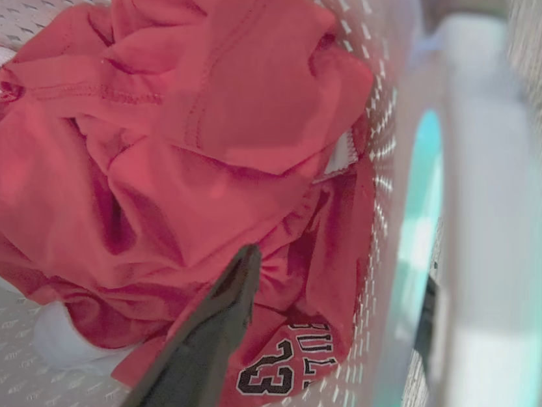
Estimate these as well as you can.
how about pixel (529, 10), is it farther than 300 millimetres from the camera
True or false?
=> False
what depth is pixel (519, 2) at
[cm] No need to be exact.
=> 16 centimetres
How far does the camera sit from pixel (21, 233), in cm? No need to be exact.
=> 20 centimetres
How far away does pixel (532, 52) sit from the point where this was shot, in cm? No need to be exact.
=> 16 centimetres
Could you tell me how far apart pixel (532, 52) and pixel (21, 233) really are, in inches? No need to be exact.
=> 12 inches
